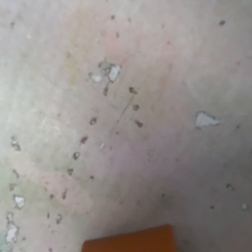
> How far away does point [153, 95] sit from the point where this was shot?
[1] 0.040 m
[2] 0.081 m
2
> Give me the depth of point [175, 50].
[1] 0.160 m
[2] 0.037 m
[3] 0.335 m
[4] 0.077 m
4
> How far is point [38, 69] from where the picture was taken?
[1] 0.040 m
[2] 0.163 m
[3] 0.080 m
[4] 0.020 m
3
> In three-dimensional space, how far apart are point [204, 7] and point [131, 70]?
[1] 0.096 m
[2] 0.012 m
[3] 0.024 m
[4] 0.048 m
3
